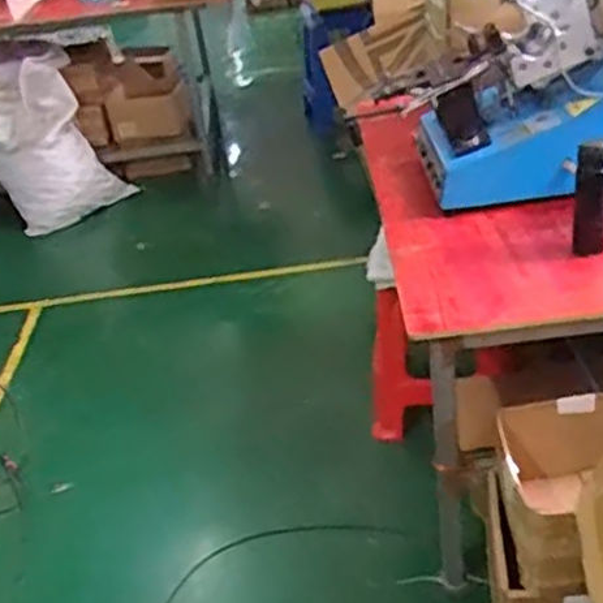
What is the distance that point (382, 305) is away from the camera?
2.226 m

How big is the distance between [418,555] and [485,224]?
0.764 meters

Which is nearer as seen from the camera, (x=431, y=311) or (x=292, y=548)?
(x=431, y=311)

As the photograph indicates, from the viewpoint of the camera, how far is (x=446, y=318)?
1.489 m

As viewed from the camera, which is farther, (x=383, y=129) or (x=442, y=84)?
(x=383, y=129)

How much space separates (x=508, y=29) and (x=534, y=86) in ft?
0.443

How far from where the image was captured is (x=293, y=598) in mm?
1854

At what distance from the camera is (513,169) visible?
1789 millimetres

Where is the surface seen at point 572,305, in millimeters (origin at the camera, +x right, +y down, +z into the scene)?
(476, 6, 1464)

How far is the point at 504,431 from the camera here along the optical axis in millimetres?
1550

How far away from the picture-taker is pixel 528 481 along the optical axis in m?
1.536

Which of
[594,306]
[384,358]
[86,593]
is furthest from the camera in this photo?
[384,358]

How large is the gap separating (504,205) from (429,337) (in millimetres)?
503

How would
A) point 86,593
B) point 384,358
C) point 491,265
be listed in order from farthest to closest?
point 384,358
point 86,593
point 491,265

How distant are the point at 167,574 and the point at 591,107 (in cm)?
140.9

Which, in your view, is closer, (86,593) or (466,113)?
(466,113)

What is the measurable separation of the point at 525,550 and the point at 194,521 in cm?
113.3

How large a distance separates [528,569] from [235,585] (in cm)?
78.9

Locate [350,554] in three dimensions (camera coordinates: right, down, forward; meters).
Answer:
(0.115, 0.589, 1.933)

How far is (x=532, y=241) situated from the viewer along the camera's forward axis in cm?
168.4

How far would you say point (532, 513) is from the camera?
4.118ft

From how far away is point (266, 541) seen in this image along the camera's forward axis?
6.547 feet

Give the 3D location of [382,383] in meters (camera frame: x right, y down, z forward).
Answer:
(0.220, 0.223, 2.281)
